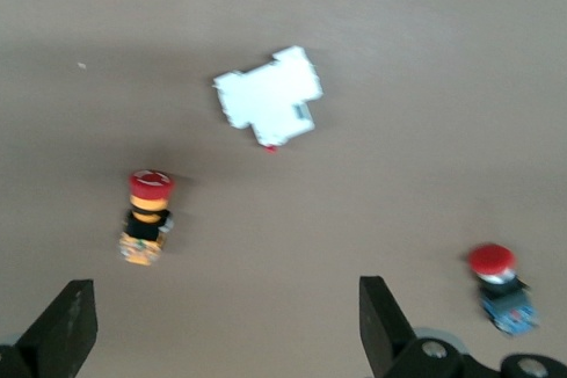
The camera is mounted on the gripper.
1. When the red push button is moved to the white breaker, is the motion up or down in the image?
up
2. With the gripper fingers opening to 2.4 inches, is the white breaker too wide to fit between them? (yes/no)
yes
3. When the red push button is moved to the white breaker, does it go right or left in the photo?
right
